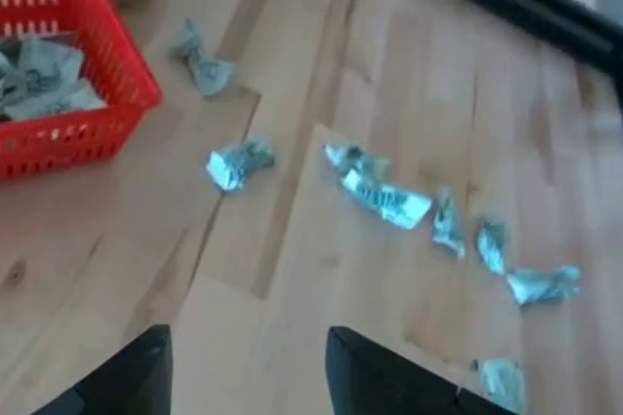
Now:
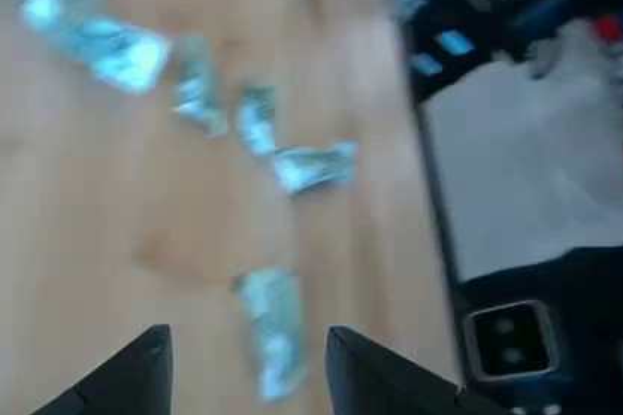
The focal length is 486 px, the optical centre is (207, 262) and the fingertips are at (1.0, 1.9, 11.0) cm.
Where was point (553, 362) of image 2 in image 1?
out of view
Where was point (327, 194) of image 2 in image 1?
[553, 309]
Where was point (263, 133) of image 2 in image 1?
[496, 257]
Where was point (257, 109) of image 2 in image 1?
[491, 239]
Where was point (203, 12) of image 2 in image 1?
[446, 167]
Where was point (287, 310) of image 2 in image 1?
[514, 393]
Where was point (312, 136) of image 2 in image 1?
[539, 261]
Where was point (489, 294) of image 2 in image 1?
out of view
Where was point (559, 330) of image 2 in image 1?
out of view
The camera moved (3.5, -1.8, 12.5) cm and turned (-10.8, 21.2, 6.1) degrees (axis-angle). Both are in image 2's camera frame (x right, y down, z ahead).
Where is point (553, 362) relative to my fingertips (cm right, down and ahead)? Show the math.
Same point in image 1: out of view, so can't triangulate
Estimated depth ≈ 26.6 cm
Right of the camera ≈ 19.2 cm
Down from the camera ≈ 5.5 cm
From the fingertips = (right, down, depth) - fingertips = (19.2, 5.5, 26.6) - (1.0, 1.9, 11.0) = (18.2, 3.6, 15.6) cm
Is that point where the fingertips would close? no
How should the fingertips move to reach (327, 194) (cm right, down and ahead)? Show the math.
Same point in image 1: (553, 309)
Lens distortion: small
Corrected for the turn = (553, 309) rotated by (10.8, -21.2, -6.1) degrees = (329, 193)
Parallax in x = 329 - 327 = 2 px, too small to triangulate
Estimated depth ≈ 28.1 cm
Right of the camera = (x - centre x) · depth / focal length = (327 - 207) · 28.1 / 486 = 6.9 cm
Down from the camera = (y - centre y) · depth / focal length = (194 - 262) · 28.1 / 486 = -3.9 cm
From the fingertips = (right, down, depth) - fingertips = (6.9, -3.9, 28.1) - (1.0, 1.9, 11.0) = (5.9, -5.8, 17.1) cm
Is that point where the fingertips would close? no
